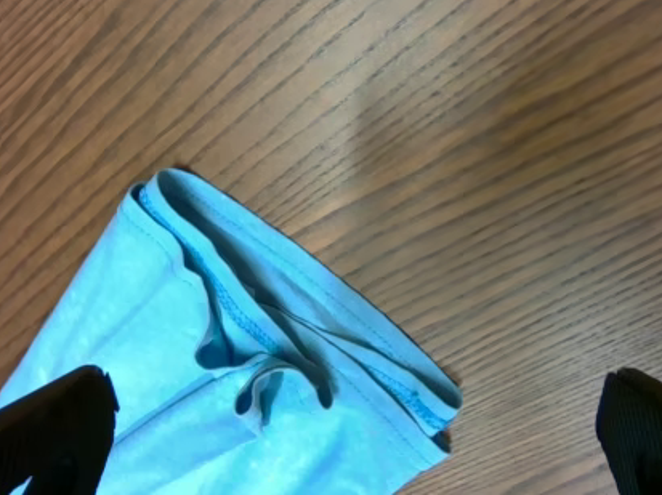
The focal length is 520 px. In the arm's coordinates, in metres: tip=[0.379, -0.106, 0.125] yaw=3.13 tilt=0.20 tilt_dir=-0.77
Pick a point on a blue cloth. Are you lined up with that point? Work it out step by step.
Blue cloth: at (287, 399)
Going straight down, the gripper lands at: (403, 200)
Offset right in the image ≈ -0.051 m
Offset up in the image ≈ -0.098 m
Image right, in the arm's axes = (cos(yaw), sin(yaw)) = (cos(3.13), sin(3.13)) = (-1.000, 0.012)
Image up, in the arm's axes = (-sin(yaw), cos(yaw)) = (-0.012, -1.000)
Move = offset right × image right + offset up × image up = -0.051 × (-1.000, 0.012) + (-0.098) × (-0.012, -1.000) = (0.052, 0.097) m
Goal = tip + move = (0.379, -0.106) + (0.052, 0.097) = (0.431, -0.009) m
Distance to move = √(0.052² + 0.097²) = 0.110 m
Lined up (within 0.02 m)? 0.110 ≥ 0.02, so no
